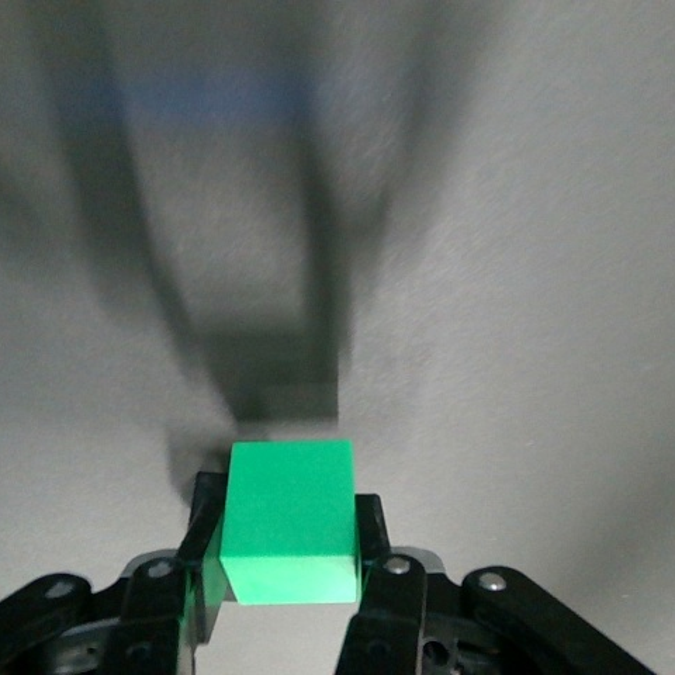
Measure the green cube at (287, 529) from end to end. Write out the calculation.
Real size ≈ 4.4 cm
Opposite edges: (286, 442), (289, 602)
Size in the image = √((289 − 286)² + (602 − 442)²) = 160 px
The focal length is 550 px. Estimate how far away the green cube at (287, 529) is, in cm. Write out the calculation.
Distance = focal length × real size / size in the image = 550 × 4.4 / 160 = 15.1 cm
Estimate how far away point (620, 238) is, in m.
0.136
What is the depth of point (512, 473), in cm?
20.9
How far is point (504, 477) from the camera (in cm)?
21.1
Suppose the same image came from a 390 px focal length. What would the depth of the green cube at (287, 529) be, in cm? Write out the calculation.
Distance = focal length × real size / size in the image = 390 × 4.4 / 160 = 10.7 cm
